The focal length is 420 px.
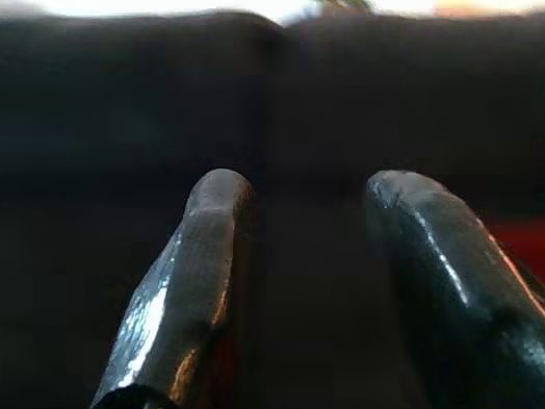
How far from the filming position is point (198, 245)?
65 millimetres

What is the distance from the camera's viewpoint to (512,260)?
0.211ft

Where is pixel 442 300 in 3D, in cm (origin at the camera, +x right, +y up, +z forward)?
(2.5, -1.4, 6.2)

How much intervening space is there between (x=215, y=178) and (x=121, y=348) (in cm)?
4.1

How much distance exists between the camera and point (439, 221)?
0.069 metres

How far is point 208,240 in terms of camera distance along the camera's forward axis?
6.5 centimetres

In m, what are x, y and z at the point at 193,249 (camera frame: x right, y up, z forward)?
(-0.012, -0.007, 0.064)

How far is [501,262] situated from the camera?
61 mm

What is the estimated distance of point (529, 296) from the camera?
5.9cm

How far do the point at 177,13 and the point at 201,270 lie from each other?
47.9 centimetres

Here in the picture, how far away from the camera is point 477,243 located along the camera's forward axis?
0.209 ft

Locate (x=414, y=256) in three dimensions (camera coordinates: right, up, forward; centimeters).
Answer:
(2.4, -0.9, 7.0)

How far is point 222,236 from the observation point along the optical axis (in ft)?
0.218

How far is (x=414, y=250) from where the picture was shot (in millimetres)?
70
